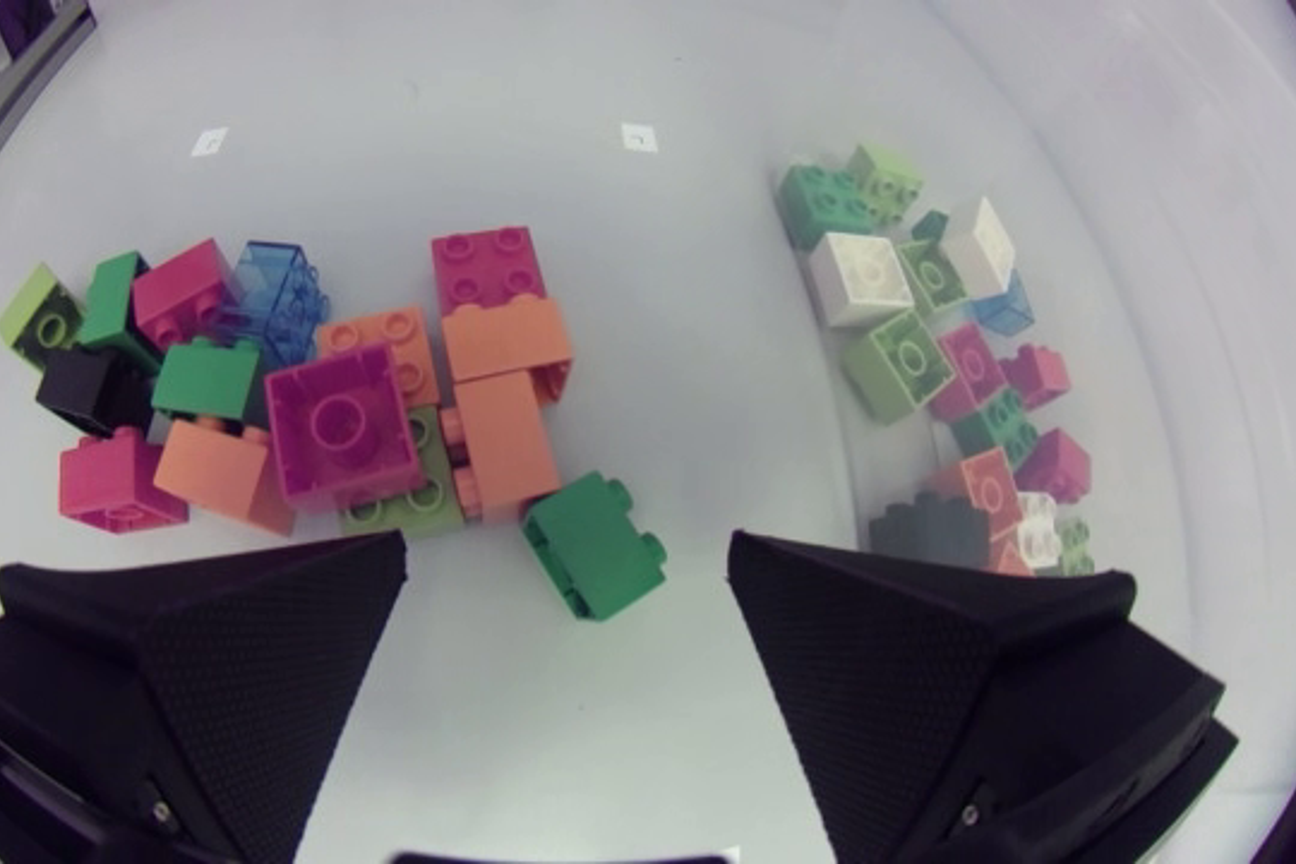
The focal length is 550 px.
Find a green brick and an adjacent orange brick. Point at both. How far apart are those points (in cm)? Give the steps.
Green brick: pixel (603, 560), depth ≈ 12.2 cm
Adjacent orange brick: pixel (214, 466), depth ≈ 11.4 cm
Offset across the image ≈ 9.8 cm
Depth offset = 12.2 - 11.4 = 0.8 cm
Total distance = √(offset across the image² + depth offset²) = √(9.8² + 0.8²) = 9.8 cm
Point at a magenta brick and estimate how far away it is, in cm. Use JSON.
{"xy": [346, 457], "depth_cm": 11.3}
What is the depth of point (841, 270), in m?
0.174
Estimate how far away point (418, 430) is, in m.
0.138
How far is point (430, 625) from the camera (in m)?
0.138
